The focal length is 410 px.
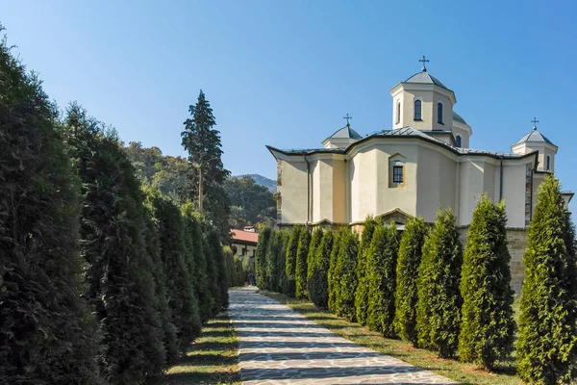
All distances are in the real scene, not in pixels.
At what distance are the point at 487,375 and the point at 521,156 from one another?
20.2 metres

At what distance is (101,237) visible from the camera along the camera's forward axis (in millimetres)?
4832

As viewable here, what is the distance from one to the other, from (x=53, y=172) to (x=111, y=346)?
2.32 meters

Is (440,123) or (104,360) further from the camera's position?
(440,123)

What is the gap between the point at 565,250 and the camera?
5934 mm

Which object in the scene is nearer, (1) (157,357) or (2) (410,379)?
(1) (157,357)

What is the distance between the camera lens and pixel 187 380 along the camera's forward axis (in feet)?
20.7

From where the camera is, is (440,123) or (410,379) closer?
(410,379)

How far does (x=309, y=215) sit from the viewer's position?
26625 mm

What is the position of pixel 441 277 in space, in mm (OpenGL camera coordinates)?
(2940, -1631, -7918)

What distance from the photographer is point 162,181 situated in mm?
57844

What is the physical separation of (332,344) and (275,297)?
11601mm

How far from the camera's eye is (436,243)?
812cm

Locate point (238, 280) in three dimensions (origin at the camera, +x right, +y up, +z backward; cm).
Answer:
(-423, -751, -3528)

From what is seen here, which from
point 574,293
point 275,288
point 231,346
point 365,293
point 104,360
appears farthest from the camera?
point 275,288

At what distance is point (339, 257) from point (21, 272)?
11.6 meters

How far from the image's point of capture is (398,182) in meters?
22.2

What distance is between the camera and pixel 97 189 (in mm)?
4863

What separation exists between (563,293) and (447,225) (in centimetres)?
260

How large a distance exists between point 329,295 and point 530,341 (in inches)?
357

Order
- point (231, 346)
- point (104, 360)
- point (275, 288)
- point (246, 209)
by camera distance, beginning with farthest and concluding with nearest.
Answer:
point (246, 209) > point (275, 288) > point (231, 346) > point (104, 360)

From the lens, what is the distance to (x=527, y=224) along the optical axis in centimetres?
2303

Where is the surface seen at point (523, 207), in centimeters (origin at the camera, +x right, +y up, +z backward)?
(1319, -84, -2317)
